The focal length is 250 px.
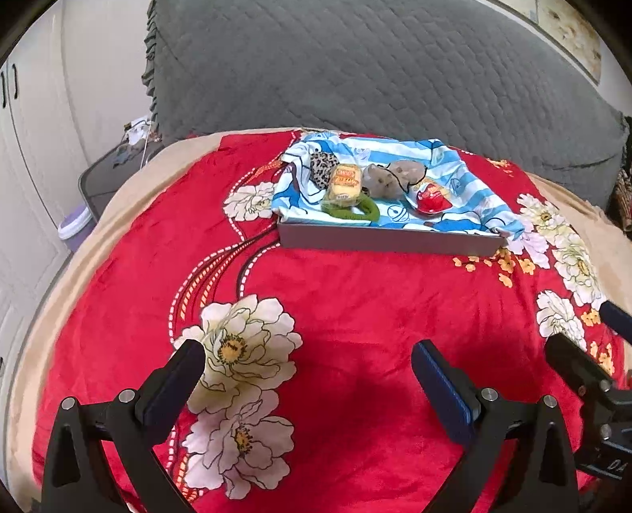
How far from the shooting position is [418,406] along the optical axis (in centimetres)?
16.5

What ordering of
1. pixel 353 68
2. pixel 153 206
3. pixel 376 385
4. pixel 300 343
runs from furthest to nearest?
pixel 353 68, pixel 153 206, pixel 300 343, pixel 376 385

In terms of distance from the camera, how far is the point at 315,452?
5.75 inches

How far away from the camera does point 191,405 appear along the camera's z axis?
0.167 metres

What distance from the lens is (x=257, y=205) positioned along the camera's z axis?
1.151ft

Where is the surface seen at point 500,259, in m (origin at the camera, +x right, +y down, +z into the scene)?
(0.271, 0.000, 0.291)

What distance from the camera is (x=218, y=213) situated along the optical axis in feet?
1.097

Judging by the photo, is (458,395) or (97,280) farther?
(97,280)

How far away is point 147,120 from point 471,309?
4.281 feet

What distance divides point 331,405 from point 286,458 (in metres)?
0.059

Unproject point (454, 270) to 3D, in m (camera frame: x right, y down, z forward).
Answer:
(0.176, 0.016, 0.280)

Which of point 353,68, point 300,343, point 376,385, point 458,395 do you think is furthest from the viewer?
point 353,68

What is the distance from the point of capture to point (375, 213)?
1.075ft

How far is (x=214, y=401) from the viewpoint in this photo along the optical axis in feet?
0.569

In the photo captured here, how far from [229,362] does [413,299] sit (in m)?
0.199

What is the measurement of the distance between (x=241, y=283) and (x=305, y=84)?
60.1 centimetres

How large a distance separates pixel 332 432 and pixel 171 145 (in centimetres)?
79.4

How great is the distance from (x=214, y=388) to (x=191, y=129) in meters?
0.766

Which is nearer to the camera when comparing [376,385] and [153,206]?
[376,385]

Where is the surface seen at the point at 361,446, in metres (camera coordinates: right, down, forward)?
(0.036, 0.145, 0.147)

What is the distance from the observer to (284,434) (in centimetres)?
15.7

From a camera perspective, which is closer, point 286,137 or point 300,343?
point 300,343

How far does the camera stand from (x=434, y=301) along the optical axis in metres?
0.249
